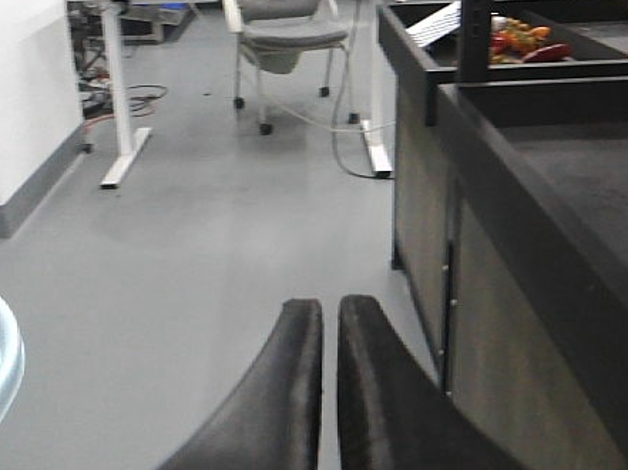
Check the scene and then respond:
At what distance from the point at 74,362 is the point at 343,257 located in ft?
2.760

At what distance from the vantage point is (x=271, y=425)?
0.080 m

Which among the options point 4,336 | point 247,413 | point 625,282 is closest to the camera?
point 247,413

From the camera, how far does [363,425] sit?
86 millimetres

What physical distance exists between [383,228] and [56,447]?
1.243 meters

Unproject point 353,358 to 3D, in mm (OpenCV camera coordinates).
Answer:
(5, 17, 98)

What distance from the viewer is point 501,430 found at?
103.1 cm

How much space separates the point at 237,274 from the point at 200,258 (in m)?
0.165

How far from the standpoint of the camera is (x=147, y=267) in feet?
7.210

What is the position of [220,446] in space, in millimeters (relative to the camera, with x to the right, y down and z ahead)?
(-10, 22, 76)

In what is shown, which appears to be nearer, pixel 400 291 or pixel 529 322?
pixel 529 322

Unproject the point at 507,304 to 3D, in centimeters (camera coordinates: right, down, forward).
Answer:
(26.1, 9.3, 96.4)

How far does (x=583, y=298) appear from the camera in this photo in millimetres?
631

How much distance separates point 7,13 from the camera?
2.397m

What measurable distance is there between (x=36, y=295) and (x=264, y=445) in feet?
7.057

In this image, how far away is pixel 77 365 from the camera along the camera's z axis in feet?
5.811

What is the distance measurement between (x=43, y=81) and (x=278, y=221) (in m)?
1.099

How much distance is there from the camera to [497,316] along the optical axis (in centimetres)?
101.4

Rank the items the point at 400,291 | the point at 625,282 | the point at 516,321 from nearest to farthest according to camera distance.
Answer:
the point at 625,282
the point at 516,321
the point at 400,291

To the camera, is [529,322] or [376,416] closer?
[376,416]

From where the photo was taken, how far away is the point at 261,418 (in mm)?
82

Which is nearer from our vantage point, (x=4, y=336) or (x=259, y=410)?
(x=259, y=410)

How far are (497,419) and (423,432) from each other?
102.9cm
